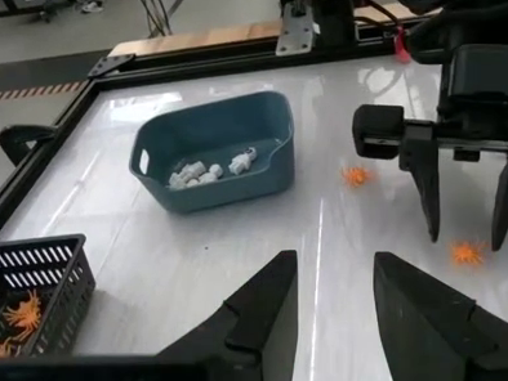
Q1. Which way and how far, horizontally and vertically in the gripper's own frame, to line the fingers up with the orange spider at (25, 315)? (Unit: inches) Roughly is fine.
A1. 9 inches to the left; 6 inches down.

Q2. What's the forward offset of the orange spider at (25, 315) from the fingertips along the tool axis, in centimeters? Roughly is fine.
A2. 19 centimeters.

